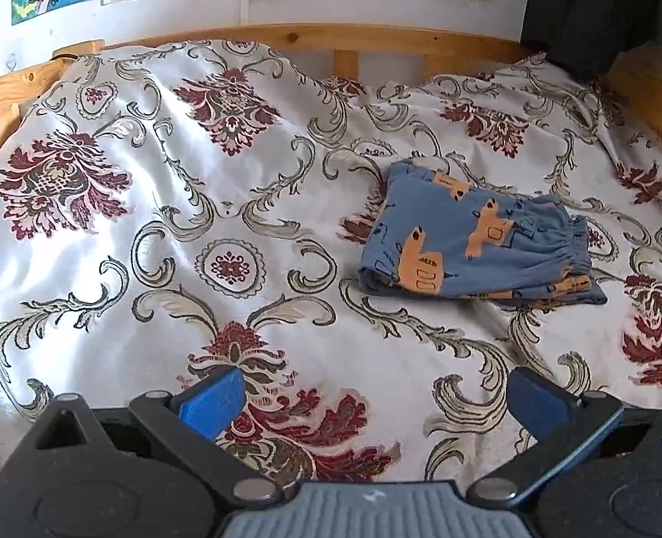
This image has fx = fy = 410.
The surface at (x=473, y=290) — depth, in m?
0.313 metres.
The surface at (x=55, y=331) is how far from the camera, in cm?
Estimated at 23.3 centimetres.
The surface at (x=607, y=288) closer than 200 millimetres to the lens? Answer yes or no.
no
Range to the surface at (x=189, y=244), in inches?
It's roughly 14.7 inches from the lens.
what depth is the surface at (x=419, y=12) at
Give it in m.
The surface at (x=419, y=12) sits about 0.737 metres away.
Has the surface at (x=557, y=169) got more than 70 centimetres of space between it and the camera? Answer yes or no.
no
